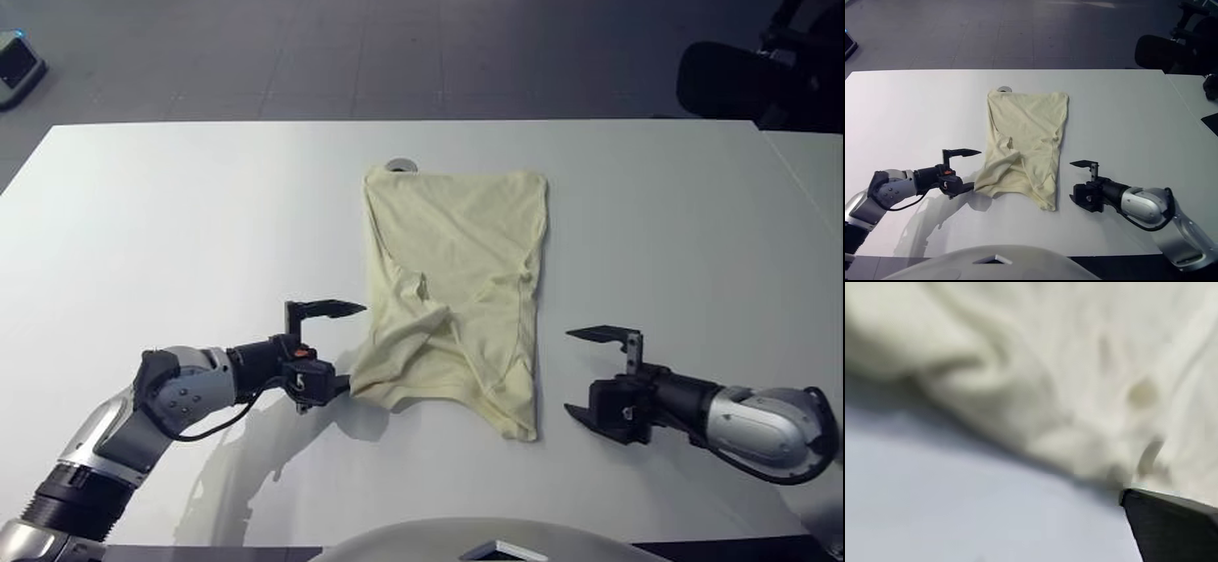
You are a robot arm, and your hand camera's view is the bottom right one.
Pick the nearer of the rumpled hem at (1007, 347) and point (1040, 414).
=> Should be the rumpled hem at (1007, 347).
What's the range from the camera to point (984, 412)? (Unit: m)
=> Close to 0.130 metres.
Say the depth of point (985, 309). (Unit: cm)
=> It's about 12.8 centimetres away.
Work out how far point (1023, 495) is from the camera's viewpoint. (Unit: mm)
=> Estimated at 163 millimetres.
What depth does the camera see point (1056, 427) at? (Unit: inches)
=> The depth is 6.5 inches.
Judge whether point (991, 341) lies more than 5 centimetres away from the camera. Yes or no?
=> Yes.
